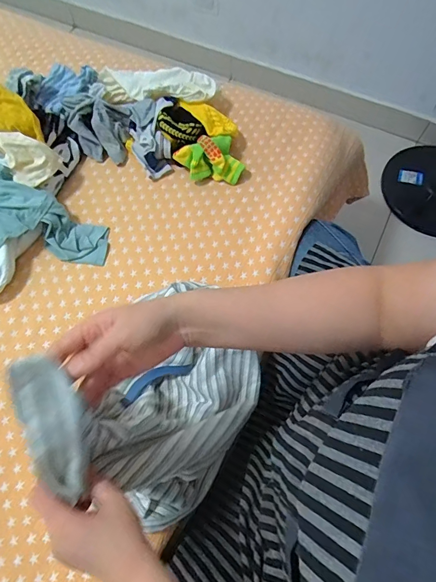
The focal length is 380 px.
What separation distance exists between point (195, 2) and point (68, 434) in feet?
5.639

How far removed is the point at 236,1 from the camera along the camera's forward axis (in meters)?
1.412

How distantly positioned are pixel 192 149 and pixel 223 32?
43.99 inches

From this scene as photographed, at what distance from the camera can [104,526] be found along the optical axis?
0.345 metres

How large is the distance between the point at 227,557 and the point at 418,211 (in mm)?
1293

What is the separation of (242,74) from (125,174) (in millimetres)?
1165

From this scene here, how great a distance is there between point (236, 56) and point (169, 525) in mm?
1707

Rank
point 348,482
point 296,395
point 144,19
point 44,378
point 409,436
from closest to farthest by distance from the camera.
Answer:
point 409,436, point 348,482, point 44,378, point 296,395, point 144,19

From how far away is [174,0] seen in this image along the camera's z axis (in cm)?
152.1

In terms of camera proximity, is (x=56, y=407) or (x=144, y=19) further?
(x=144, y=19)

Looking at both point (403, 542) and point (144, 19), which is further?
point (144, 19)

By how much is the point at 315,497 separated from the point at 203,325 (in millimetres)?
173

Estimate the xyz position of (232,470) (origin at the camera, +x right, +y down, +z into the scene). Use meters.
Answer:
(0.026, 0.321, 0.672)

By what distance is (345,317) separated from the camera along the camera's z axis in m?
0.364

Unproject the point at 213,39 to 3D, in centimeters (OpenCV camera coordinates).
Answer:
(-1.7, -105.3, 157.7)

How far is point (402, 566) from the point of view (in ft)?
0.674

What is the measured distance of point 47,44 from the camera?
0.956 meters

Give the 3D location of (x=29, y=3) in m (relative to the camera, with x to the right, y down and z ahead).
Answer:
(-0.904, -1.379, 1.802)

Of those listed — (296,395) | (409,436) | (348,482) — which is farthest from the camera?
(296,395)

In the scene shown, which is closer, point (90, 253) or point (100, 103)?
point (90, 253)

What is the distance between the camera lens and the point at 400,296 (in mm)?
337

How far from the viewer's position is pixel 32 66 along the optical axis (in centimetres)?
93.0

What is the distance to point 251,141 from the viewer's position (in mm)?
816
